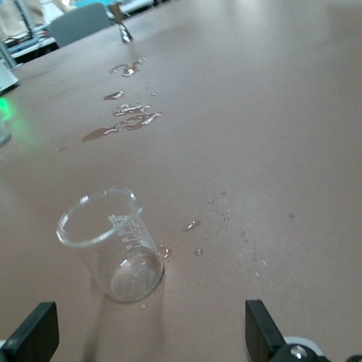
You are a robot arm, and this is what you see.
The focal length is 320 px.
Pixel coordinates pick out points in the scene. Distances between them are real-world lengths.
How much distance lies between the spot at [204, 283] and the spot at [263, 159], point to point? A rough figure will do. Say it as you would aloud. Thirteen centimetres
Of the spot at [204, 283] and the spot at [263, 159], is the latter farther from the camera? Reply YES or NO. YES
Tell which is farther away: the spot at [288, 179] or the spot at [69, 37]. The spot at [69, 37]
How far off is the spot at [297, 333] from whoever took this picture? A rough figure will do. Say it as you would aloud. Sixteen centimetres
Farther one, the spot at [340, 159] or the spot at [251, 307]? The spot at [340, 159]
